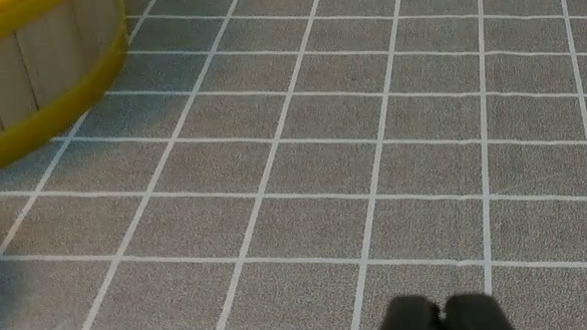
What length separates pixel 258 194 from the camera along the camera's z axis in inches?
15.04

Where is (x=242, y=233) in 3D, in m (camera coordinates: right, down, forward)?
(-0.020, 0.027, 0.364)

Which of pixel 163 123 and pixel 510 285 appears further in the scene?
pixel 163 123

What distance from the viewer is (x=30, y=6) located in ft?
1.317

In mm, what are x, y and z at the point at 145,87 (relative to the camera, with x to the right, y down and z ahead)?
(-72, -38, 462)

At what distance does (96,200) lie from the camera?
1.287ft

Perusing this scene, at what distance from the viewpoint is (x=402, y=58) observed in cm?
45.8

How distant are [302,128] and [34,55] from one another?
0.119 m

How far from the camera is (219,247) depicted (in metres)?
0.359

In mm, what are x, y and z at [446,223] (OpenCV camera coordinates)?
(59, 23, 353)

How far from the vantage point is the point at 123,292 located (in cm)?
34.6

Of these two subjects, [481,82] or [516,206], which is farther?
[481,82]

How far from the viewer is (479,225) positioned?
13.74 inches

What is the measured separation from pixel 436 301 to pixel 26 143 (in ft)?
0.665

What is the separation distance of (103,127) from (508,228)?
19.7 cm

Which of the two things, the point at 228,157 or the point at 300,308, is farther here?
the point at 228,157

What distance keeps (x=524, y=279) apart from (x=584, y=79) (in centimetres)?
14.5

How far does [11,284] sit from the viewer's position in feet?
1.170

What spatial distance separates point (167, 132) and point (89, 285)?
0.318 ft

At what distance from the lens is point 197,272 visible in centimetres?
34.9

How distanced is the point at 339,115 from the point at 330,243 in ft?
0.293
